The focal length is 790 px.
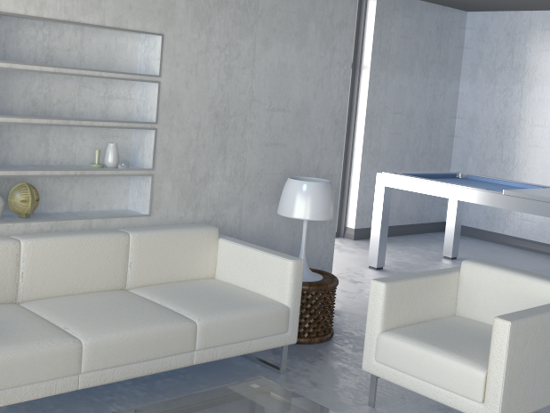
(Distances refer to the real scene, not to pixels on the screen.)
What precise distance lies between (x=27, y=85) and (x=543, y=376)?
9.20 feet

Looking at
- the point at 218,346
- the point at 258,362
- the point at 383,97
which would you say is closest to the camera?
the point at 218,346

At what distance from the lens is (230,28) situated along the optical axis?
177 inches

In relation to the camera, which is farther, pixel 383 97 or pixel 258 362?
pixel 383 97

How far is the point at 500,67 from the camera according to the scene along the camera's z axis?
8.40 m

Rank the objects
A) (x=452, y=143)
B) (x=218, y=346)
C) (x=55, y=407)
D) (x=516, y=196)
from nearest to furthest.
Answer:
(x=55, y=407) < (x=218, y=346) < (x=516, y=196) < (x=452, y=143)

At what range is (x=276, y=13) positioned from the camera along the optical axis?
470 cm

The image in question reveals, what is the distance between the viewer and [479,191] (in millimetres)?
5887

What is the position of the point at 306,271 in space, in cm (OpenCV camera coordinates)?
(18, 38, 466)

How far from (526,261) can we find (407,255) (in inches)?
48.5

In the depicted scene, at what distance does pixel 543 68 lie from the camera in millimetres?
8021

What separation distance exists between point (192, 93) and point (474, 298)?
1873 millimetres

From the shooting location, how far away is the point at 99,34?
418 centimetres

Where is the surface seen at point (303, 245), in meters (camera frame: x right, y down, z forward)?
(0.17, 0.23, 4.68)

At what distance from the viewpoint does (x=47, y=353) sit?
123 inches

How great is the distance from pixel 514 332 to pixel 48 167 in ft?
7.77

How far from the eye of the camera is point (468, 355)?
3.37m

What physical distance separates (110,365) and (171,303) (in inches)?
22.3

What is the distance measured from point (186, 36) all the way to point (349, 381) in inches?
79.9

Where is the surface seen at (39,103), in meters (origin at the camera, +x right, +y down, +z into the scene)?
(-1.20, -0.52, 4.03)

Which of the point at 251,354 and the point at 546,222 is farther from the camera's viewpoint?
the point at 546,222

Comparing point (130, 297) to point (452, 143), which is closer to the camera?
point (130, 297)

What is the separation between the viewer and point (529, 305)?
3720 millimetres
